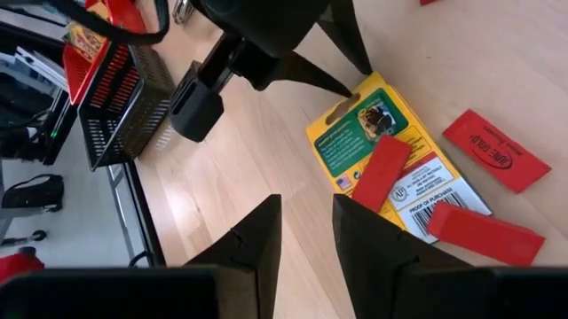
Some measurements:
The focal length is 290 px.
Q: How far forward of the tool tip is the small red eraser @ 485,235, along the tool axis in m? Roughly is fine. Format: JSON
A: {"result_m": 0.03}
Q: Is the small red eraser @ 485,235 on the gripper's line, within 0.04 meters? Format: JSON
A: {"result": false}
